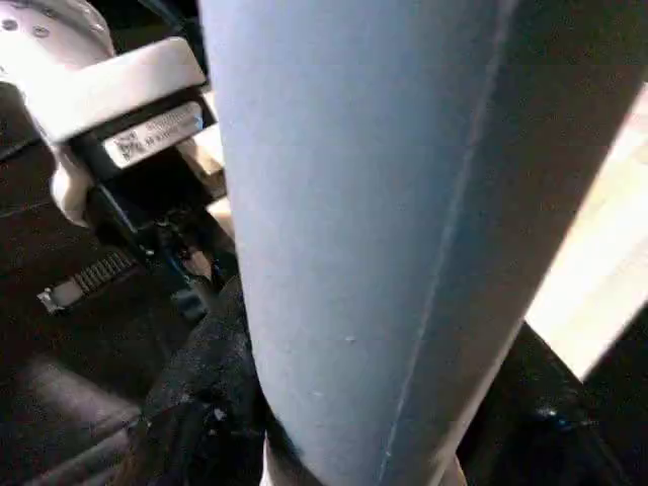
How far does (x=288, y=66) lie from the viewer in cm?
4.0

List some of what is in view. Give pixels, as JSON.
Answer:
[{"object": "label", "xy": [152, 135]}]

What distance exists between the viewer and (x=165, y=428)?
0.06m

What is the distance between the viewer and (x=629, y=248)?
20.6 cm

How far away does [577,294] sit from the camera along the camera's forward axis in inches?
7.91
